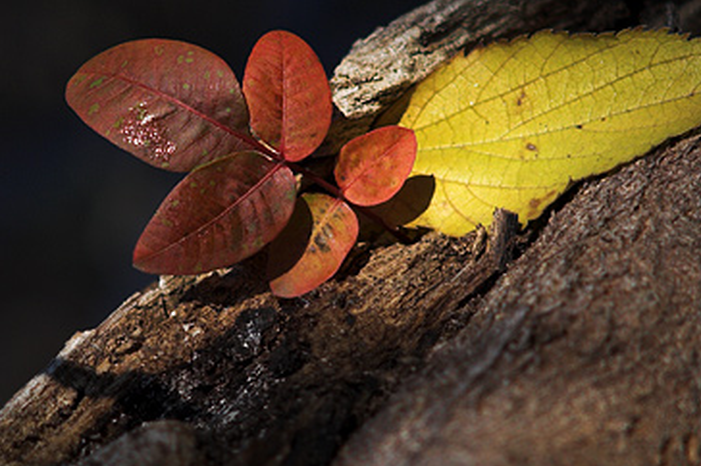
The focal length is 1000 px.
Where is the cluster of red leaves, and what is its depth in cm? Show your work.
Location: (241, 155)
Edge pixels: (79, 70), (357, 220)
Apparent span = sqrt((357 - 79)**2 + (220 - 70)**2) = 316 px
Physical span ~ 4.9 cm
Distance from the camera = focal length * physical span / apparent span = 1000 * 4.9 / 316 = 15.5 cm
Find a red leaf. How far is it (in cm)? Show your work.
Location: (162, 103)
Edge pixels: (72, 77), (245, 126)
Apparent span = sqrt((245 - 72)**2 + (126 - 77)**2) = 180 px
Physical span ~ 2.8 cm
Distance from the camera = focal length * physical span / apparent span = 1000 * 2.8 / 180 = 15.6 cm
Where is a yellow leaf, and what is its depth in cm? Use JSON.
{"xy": [567, 114], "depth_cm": 15.8}
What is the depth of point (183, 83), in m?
0.156
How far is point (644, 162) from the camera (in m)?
0.155
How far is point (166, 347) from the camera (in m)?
0.159
